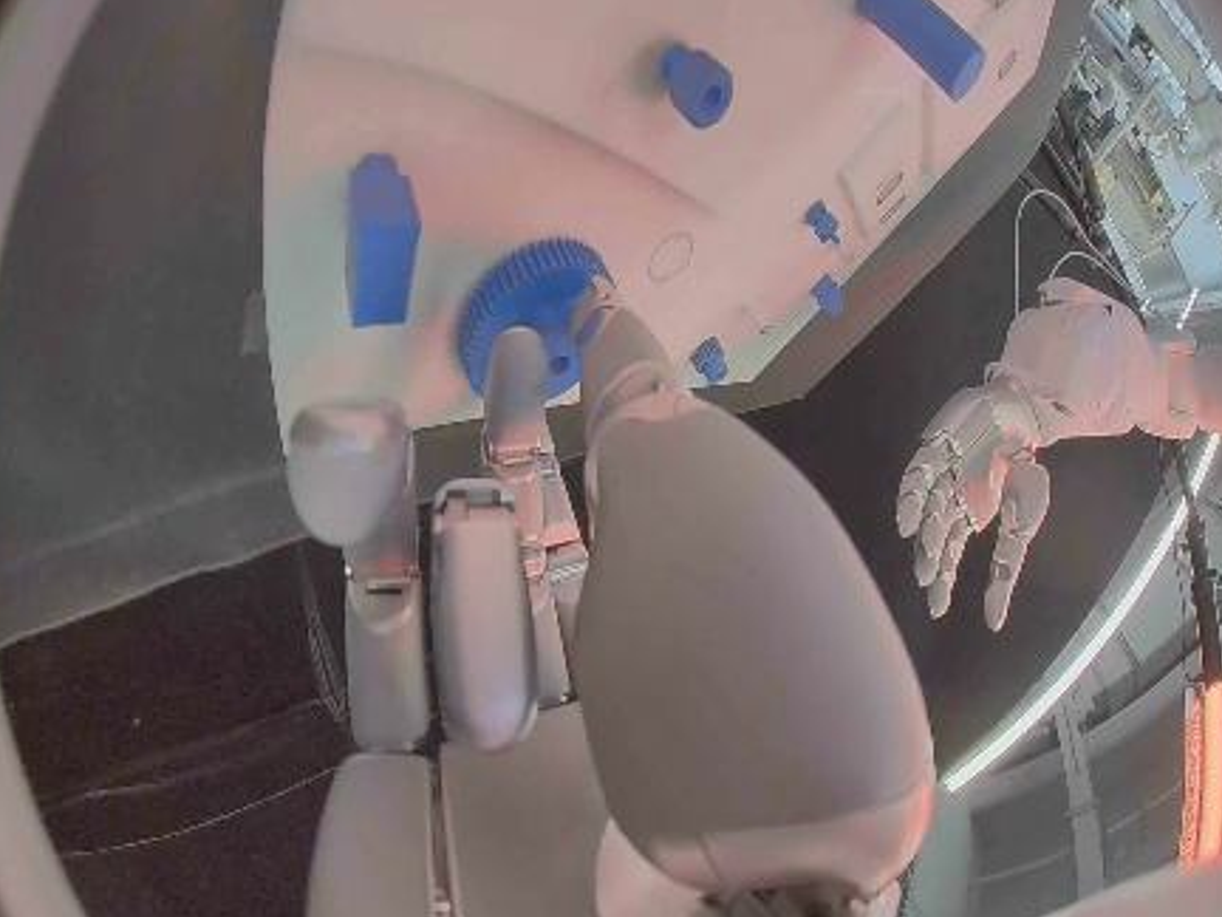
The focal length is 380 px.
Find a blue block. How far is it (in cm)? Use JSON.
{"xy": [383, 216], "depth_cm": 5.8}
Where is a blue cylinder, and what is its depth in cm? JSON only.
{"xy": [700, 86], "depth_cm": 6.8}
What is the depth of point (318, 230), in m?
0.065
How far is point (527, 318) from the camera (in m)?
0.120
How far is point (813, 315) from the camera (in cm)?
34.8
